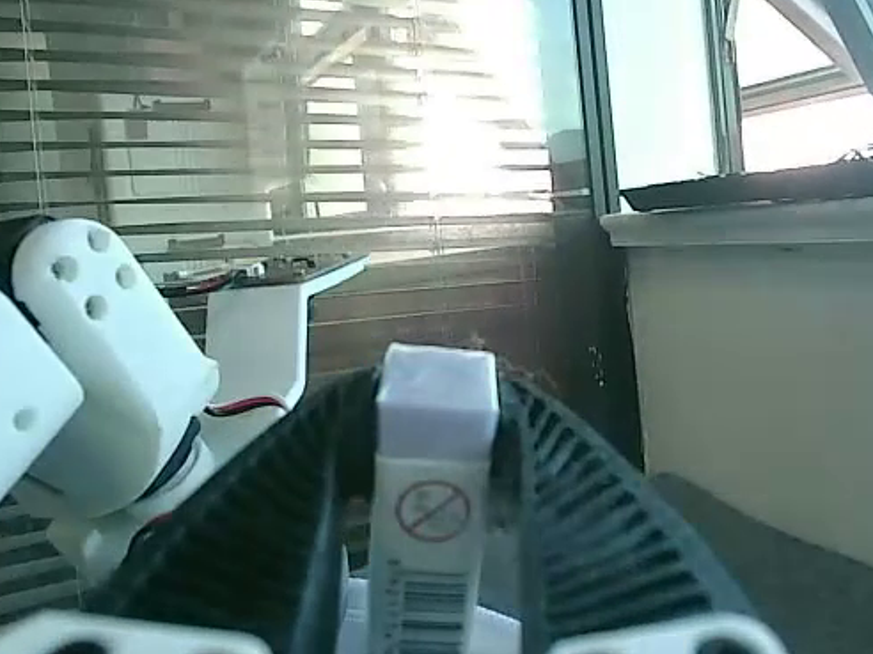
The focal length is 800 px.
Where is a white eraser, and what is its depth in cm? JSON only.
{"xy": [435, 479], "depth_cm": 11.3}
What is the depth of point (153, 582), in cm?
8.1
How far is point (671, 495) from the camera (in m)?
0.74
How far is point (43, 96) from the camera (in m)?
0.60
